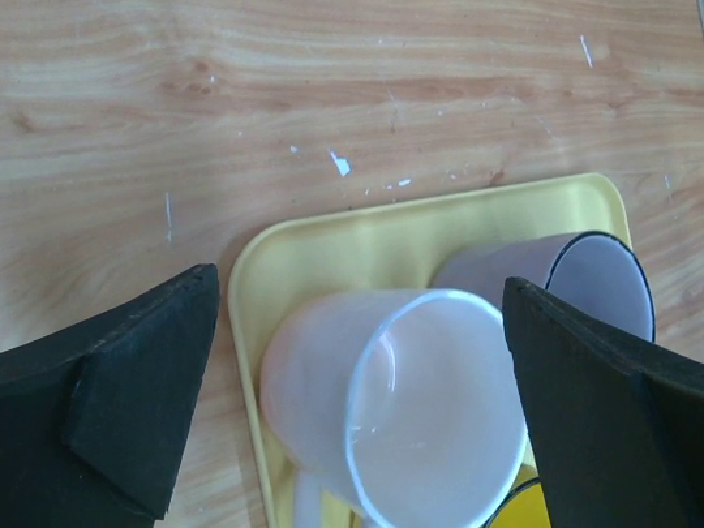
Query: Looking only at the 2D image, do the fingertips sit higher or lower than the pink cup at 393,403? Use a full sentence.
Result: In the 2D image, the fingertips appear higher than the pink cup at 393,403.
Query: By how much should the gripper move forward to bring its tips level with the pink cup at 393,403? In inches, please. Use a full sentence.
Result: The axial distance from the jaws to the pink cup at 393,403 is 0.5 in.
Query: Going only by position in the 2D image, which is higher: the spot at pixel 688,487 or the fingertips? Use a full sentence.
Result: The fingertips are higher in the 2D image.
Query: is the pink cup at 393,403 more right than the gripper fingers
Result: yes
